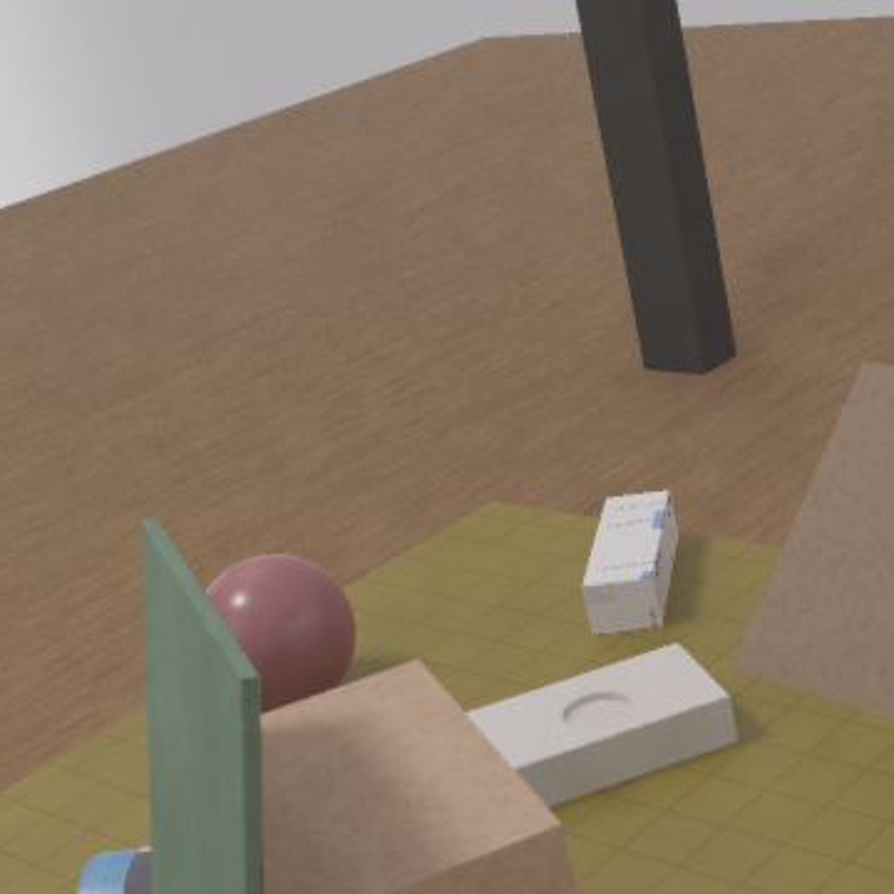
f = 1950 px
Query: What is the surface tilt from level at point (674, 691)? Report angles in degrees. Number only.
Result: 0
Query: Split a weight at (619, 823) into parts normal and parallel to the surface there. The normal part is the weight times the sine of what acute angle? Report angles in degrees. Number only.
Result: 90
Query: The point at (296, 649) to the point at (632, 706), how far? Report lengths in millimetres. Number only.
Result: 144
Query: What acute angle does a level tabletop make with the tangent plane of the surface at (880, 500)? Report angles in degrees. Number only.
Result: 42
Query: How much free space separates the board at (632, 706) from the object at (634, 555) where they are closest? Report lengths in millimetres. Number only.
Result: 55
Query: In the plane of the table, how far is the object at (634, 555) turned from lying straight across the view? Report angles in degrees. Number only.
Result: 79
